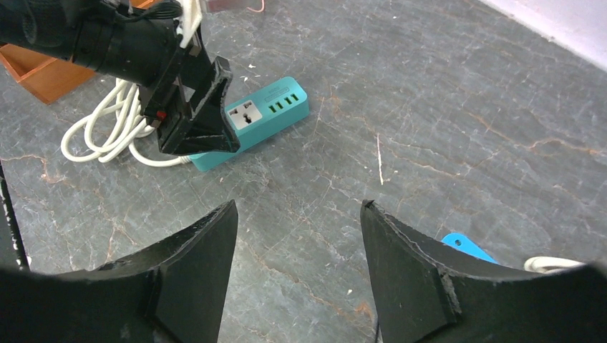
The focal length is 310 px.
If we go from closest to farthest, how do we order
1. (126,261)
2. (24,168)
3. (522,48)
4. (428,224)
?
(126,261), (428,224), (24,168), (522,48)

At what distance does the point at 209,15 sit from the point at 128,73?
1.068 ft

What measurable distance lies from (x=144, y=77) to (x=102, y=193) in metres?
0.20

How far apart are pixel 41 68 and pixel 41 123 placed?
0.249ft

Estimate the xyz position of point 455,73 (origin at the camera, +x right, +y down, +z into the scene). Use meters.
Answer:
(0.206, -0.133, 0.413)

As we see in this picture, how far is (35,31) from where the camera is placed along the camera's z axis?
0.19 metres

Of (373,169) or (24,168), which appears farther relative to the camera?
(24,168)

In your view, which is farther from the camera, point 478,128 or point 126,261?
point 478,128

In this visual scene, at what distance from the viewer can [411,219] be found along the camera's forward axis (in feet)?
1.08

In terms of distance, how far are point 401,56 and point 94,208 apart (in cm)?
44.4

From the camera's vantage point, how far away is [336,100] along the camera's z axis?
16.06 inches

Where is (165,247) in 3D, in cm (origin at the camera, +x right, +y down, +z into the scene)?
(-4.0, 2.2, 9.0)

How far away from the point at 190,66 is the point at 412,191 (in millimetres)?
256

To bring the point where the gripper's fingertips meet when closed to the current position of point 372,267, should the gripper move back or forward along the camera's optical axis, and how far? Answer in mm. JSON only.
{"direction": "back", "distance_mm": 24}

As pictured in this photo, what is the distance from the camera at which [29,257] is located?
0.34 m

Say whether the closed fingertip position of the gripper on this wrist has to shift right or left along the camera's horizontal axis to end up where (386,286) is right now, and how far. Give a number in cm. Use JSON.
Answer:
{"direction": "right", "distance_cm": 3.0}

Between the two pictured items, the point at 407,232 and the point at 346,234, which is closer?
the point at 407,232

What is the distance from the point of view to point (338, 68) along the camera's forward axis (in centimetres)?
43.4

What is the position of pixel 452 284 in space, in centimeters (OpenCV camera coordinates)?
(2.9, 2.2, 6.0)

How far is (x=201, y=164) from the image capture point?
36.0 centimetres

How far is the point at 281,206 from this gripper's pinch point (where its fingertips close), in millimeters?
199

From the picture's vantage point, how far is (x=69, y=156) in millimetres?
360

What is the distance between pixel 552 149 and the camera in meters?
0.35

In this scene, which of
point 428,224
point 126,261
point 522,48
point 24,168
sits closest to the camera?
point 126,261

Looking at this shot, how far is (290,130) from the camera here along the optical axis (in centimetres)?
39.2

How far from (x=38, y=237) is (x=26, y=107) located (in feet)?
0.72

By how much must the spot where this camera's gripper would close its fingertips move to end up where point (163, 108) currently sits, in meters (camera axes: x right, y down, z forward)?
(-0.122, -0.073, 0.125)
